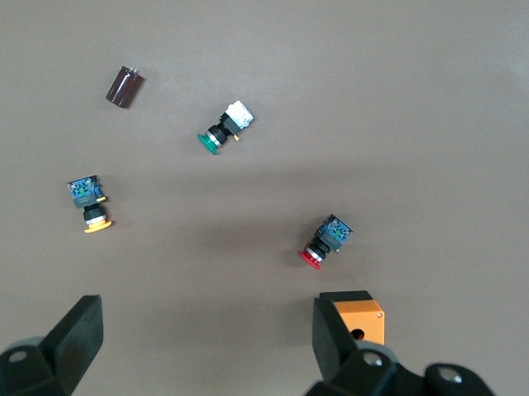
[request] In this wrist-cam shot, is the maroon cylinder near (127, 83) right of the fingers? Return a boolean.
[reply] false
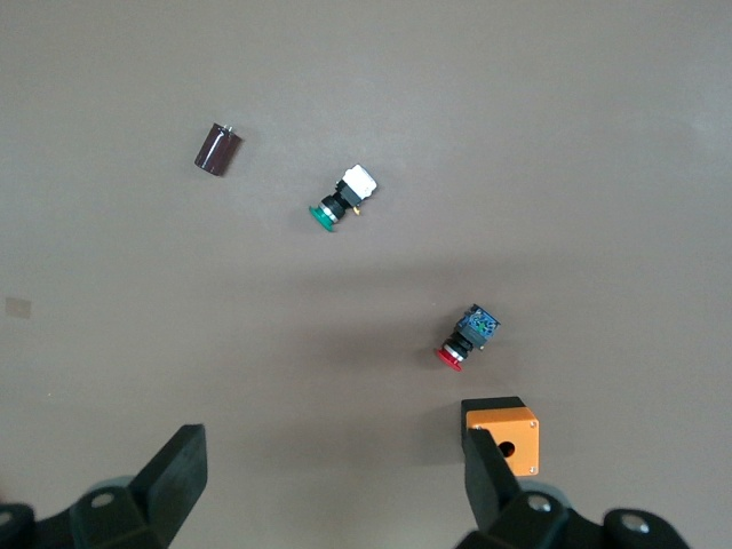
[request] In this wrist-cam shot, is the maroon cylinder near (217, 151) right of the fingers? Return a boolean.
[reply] false
